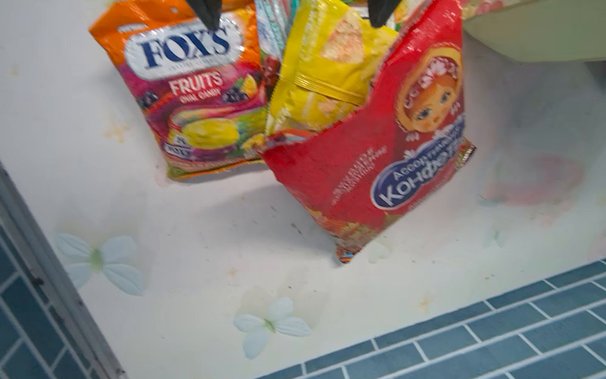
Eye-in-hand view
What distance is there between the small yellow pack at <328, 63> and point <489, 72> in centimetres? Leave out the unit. 23.2
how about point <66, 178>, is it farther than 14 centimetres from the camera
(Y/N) Y
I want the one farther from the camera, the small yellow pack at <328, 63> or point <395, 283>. point <395, 283>
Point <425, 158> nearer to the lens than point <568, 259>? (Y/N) Y
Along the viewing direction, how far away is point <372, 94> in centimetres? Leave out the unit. 19.1
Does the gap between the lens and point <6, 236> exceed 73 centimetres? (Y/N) N
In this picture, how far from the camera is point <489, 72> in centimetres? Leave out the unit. 34.3
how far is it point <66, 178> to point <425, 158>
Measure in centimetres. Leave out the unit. 38.2
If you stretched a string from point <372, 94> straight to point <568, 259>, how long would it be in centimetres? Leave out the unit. 54.3
